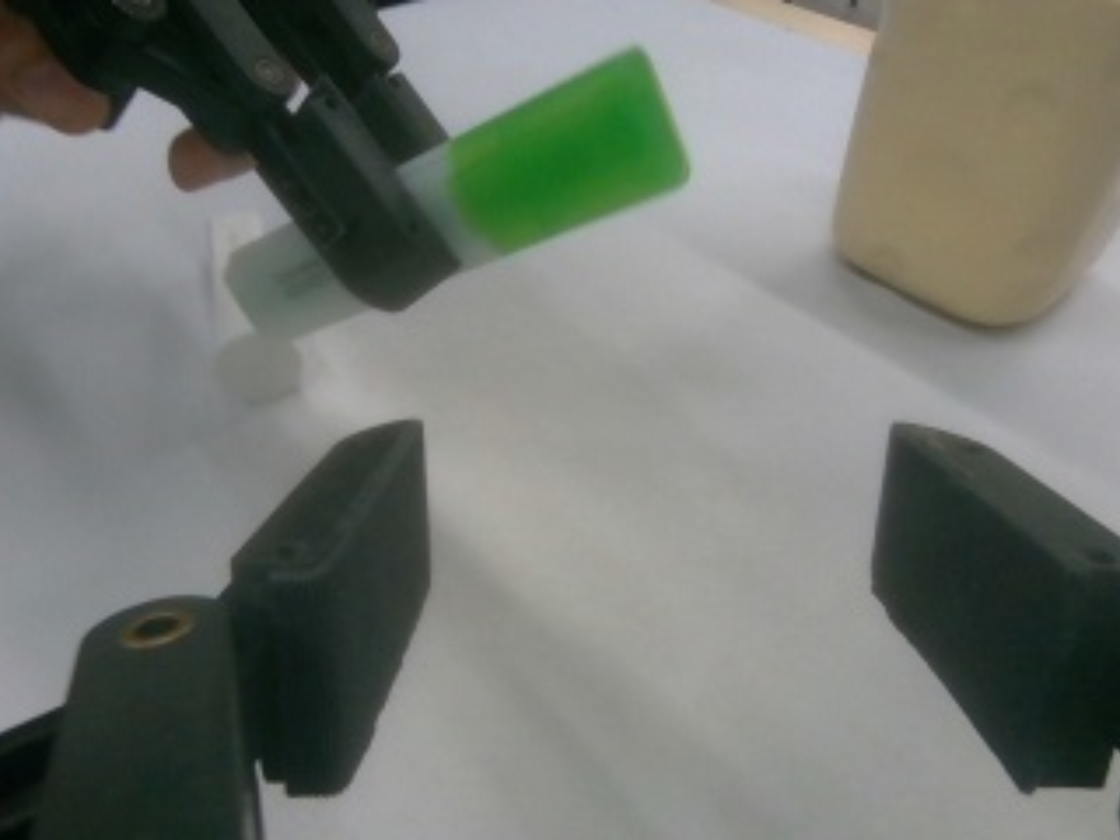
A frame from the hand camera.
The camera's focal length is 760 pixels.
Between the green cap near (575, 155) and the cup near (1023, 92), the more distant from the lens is the cup.
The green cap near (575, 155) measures 2.3 cm across.
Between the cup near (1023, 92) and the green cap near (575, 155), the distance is 15.6 cm.
